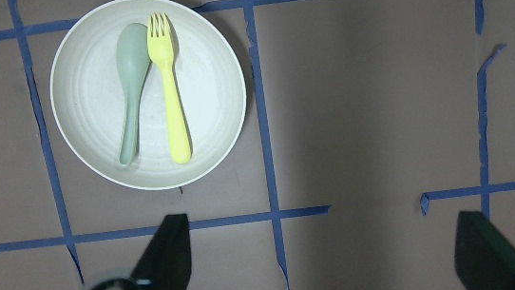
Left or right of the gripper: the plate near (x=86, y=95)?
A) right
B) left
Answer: B
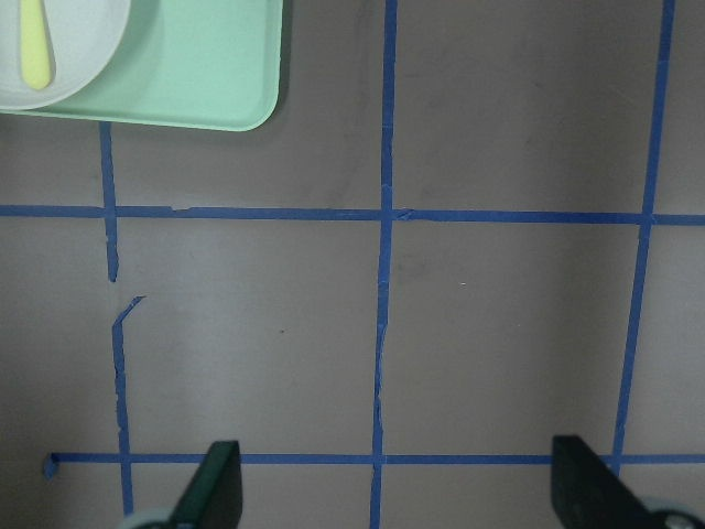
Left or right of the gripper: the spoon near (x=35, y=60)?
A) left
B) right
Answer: A
